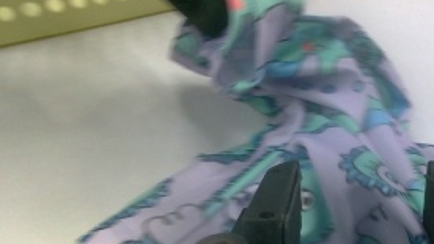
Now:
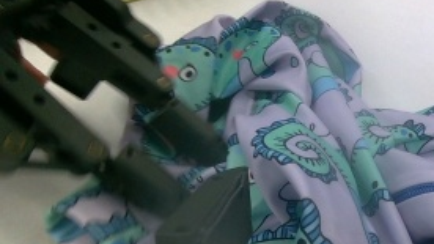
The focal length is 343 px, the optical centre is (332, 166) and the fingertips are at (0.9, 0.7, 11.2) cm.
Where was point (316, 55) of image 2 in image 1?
[370, 87]
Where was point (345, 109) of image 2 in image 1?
[395, 145]
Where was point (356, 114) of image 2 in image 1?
[405, 150]
